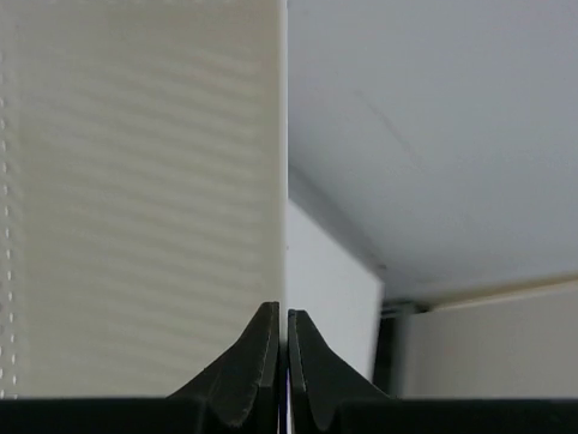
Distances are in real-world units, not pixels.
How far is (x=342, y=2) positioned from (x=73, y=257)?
1.299 feet

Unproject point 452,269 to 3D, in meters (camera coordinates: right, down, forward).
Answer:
(0.297, 0.095, 0.850)

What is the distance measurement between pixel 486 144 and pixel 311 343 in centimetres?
57.4

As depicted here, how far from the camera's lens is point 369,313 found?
0.767 meters

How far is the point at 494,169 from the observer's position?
640 millimetres

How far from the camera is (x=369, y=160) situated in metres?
0.671

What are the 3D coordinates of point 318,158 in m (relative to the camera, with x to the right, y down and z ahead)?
(0.042, -0.083, 0.689)

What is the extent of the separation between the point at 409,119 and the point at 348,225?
0.773 ft

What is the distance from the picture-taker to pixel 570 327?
75.5 centimetres

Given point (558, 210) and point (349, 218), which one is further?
point (349, 218)

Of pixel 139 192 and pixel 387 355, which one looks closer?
pixel 139 192

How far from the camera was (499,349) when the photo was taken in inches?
31.81

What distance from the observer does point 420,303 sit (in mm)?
956

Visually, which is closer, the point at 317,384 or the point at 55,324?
the point at 317,384

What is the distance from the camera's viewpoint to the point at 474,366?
81.9 centimetres

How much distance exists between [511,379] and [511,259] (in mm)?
201

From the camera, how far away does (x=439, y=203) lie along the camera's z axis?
0.716 m

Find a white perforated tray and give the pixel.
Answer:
(90,192)
